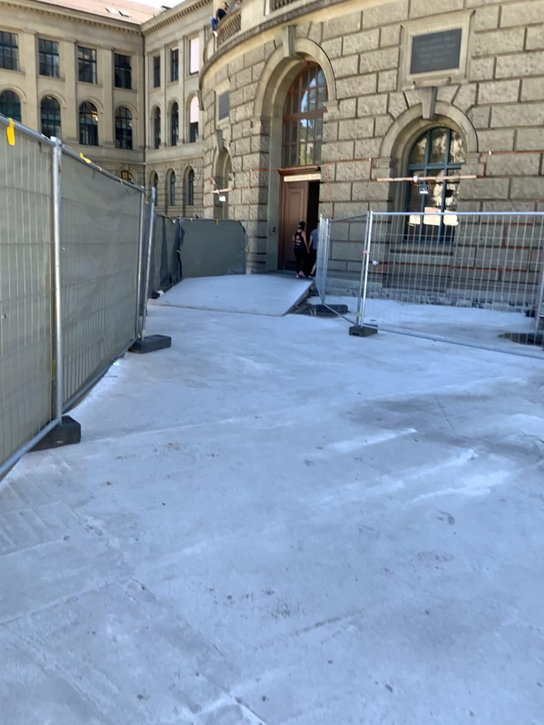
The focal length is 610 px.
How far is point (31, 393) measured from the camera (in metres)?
3.75

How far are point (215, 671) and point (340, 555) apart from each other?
968mm

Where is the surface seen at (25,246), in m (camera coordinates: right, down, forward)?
(-1.41, -0.65, 3.45)

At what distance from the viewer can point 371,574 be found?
2.68 meters

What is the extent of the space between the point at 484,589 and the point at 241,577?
1.05 meters

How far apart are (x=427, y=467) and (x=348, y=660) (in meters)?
2.12

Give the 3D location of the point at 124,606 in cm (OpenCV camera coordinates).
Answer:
(-58, 95, 235)

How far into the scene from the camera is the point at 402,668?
209cm

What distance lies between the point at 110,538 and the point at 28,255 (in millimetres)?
1717

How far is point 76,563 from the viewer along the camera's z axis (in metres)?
2.64

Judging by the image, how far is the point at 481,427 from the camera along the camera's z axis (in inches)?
195

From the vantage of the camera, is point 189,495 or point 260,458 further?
point 260,458

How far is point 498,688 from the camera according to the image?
6.63 ft

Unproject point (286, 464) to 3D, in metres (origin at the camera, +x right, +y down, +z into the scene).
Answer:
(0.09, 0.68, 3.98)

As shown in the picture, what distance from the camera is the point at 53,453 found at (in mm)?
3900

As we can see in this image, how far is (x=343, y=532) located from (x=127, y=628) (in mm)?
1237

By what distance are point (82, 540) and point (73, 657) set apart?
0.83 m

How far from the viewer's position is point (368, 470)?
396cm

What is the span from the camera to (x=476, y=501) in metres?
3.56
